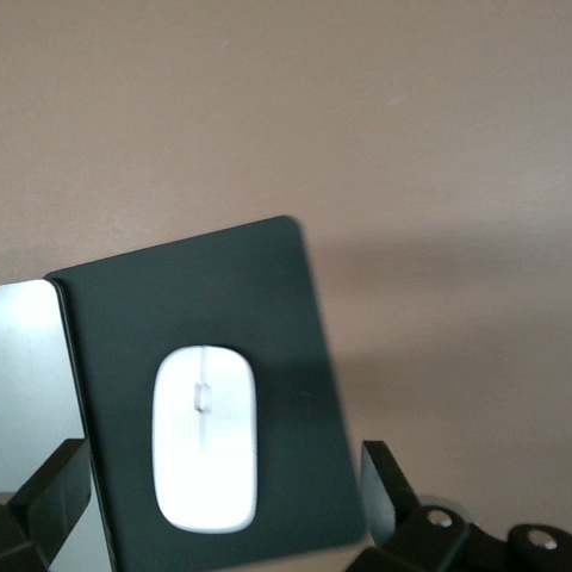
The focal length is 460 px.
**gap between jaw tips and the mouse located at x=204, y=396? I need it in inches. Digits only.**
4.1

